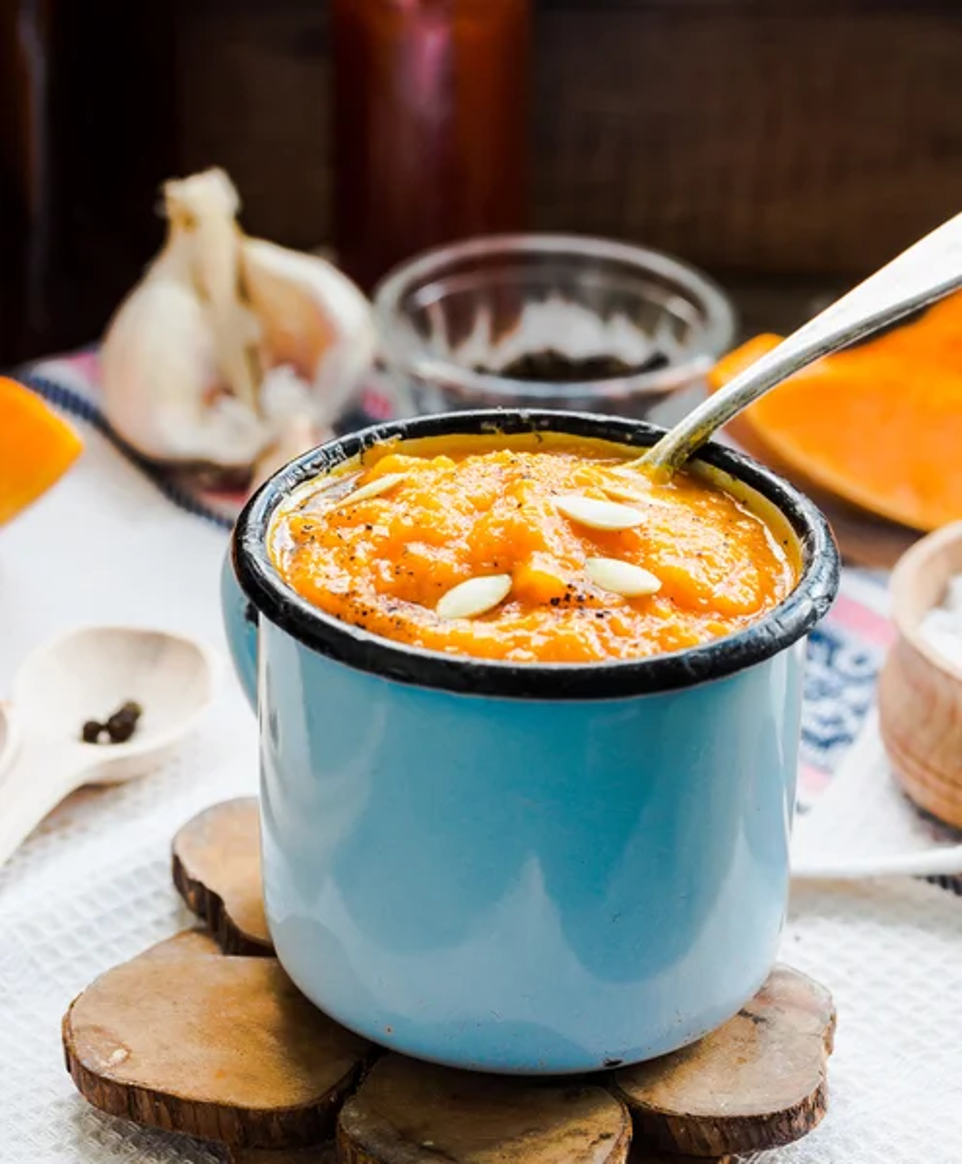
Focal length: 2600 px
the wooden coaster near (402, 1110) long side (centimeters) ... 11.6
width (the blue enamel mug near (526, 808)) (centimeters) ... 7.8
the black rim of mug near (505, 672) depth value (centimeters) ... 35.9
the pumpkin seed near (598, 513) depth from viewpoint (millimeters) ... 391
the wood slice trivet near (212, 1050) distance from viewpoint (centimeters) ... 40.3
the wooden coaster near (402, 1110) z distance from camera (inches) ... 15.3
